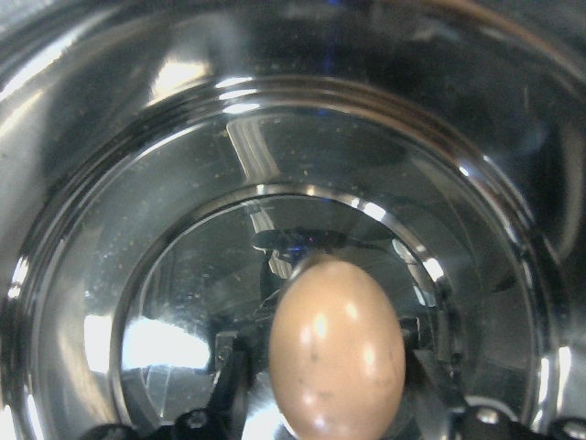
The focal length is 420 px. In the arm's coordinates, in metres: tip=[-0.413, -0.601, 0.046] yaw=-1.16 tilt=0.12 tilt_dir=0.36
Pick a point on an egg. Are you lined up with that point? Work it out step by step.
Egg: at (338, 353)
Where the gripper would land: (328, 373)
Error right in the image ≈ 0.002 m
Error up in the image ≈ 0.015 m
Image right, in the arm's axes = (cos(yaw), sin(yaw)) = (cos(-1.16), sin(-1.16)) = (0.399, -0.917)
Image up, in the arm's axes = (-sin(yaw), cos(yaw)) = (0.917, 0.399)
Move = error right * image right + error up * image up = 0.002 * (0.399, -0.917) + 0.015 * (0.917, 0.399) = (0.015, 0.004) m
Goal = tip + move = (-0.413, -0.601) + (0.015, 0.004) = (-0.398, -0.597) m
Length of the move = sqrt(0.015^2 + 0.004^2) = 0.016 m
Lined up (within 0.02 m)? 0.016 < 0.02, so yes
